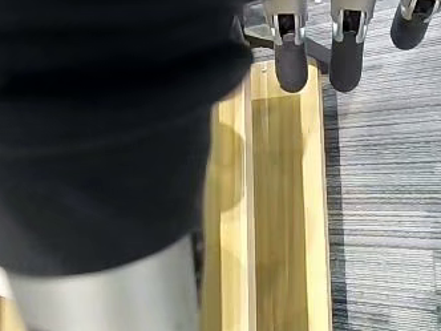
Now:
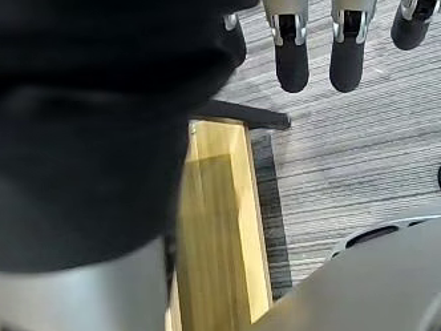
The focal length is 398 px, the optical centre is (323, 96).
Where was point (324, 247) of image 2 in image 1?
[380, 201]
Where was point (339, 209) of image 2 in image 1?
[400, 166]
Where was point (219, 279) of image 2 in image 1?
[278, 217]
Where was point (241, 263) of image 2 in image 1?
[300, 204]
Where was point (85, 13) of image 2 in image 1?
on the gripper
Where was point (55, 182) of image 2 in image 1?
on the gripper
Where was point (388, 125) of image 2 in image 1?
out of view
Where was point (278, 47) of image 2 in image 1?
on the gripper
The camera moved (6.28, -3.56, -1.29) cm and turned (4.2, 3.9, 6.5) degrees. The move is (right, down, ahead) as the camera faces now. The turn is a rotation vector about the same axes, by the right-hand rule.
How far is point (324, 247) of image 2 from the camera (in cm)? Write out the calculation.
In image 1: (380, 201)
Lens distortion: small
With the camera's turn undone = (380, 201) rotated by (-4.2, -3.9, -6.5) degrees = (367, 226)
Disparity in x = 367 - 324 = 43 px
Pixels from centre = 367 - 323 = 44 px
Depth = (focal length × move right - pixels from centre × move ahead) / disparity = (398 × 6.28 - 44 × (-1.29)) / 43 = (2499.44 - (-56.76)) / 43 = 2556.2 / 43 = 59.4 cm
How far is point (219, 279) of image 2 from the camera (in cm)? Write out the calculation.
In image 1: (278, 217)
Lens distortion: small
With the camera's turn undone = (278, 217) rotated by (-4.2, -3.9, -6.5) degrees = (265, 257)
Disparity in x = 265 - 219 = 46 px
Pixels from centre = 265 - 323 = -58 px
Depth = (focal length × move right - pixels from centre × move ahead) / disparity = (398 × 6.28 - (-58) × (-1.29)) / 46 = (2499.44 - 74.82) / 46 = 2424.62 / 46 = 52.7 cm
